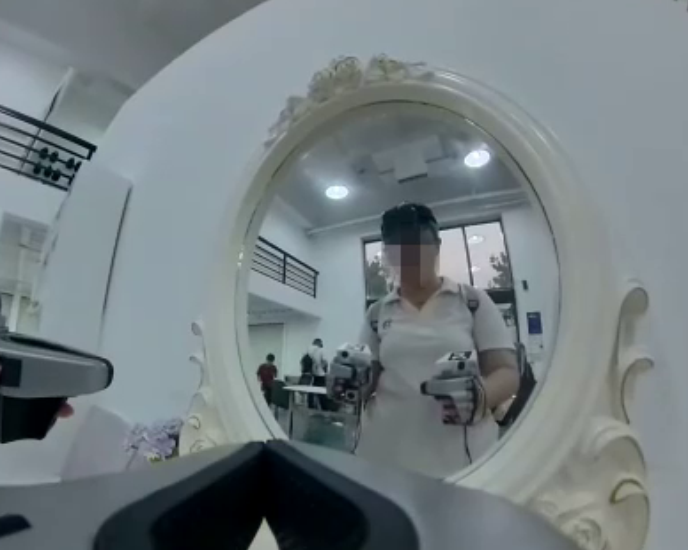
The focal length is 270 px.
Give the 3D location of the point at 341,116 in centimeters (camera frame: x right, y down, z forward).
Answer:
(0.7, -26.5, 43.5)

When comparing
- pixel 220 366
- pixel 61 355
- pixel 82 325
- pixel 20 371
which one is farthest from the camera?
pixel 82 325

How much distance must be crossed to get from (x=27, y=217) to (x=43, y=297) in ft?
7.074

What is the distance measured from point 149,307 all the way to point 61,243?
21.61 inches

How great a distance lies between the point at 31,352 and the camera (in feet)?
0.282

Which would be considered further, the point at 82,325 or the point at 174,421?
the point at 82,325

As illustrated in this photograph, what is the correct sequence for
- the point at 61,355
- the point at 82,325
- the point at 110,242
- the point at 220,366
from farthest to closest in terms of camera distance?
the point at 110,242 > the point at 82,325 > the point at 220,366 > the point at 61,355

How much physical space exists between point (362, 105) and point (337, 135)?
0.064 m

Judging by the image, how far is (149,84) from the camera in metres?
1.489

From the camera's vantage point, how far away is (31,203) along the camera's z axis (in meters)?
1.439

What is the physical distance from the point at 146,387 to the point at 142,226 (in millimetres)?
558

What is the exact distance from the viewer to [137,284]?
0.649m

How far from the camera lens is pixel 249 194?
452mm

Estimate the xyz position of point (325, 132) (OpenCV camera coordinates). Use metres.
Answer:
(-0.022, -0.248, 0.454)

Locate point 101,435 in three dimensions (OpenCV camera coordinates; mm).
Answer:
(-681, 467, 478)

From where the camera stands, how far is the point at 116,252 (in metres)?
0.814

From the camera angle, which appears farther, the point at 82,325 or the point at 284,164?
the point at 82,325

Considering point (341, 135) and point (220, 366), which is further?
point (341, 135)

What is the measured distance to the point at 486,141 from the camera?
348 mm

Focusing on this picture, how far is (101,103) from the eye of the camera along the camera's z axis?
2.321m

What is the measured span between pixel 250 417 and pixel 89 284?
0.915 meters

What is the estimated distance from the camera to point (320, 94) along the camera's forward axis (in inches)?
16.86

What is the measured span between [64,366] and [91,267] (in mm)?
991
